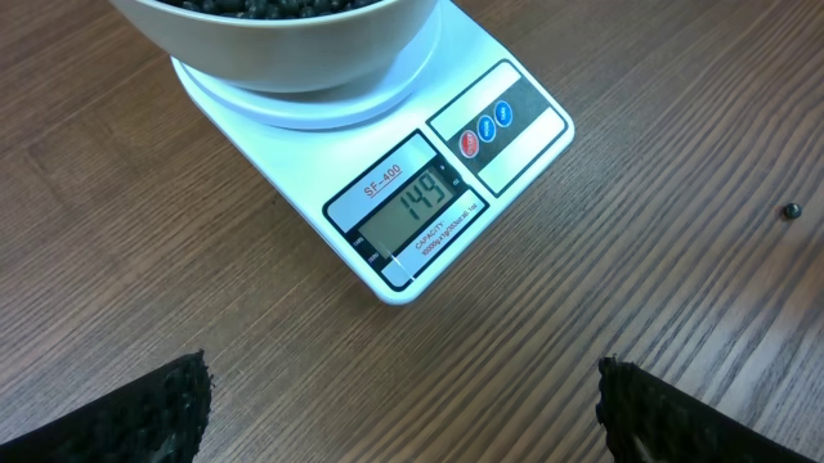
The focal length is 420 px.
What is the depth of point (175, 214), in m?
0.21
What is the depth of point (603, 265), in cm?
23.5
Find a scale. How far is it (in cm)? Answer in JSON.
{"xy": [402, 153], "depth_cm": 21.4}
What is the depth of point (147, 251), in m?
0.21
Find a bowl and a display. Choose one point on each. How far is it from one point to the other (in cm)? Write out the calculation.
Bowl: at (273, 55), depth ≈ 14.5 cm
Display: at (428, 193), depth ≈ 21.3 cm
Offset across the image ≈ 7.0 cm
Depth offset = 21.3 - 14.5 = 6.8 cm
Distance = √(offset across the image² + depth offset²) = √(7.0² + 6.8²) = 9.8 cm
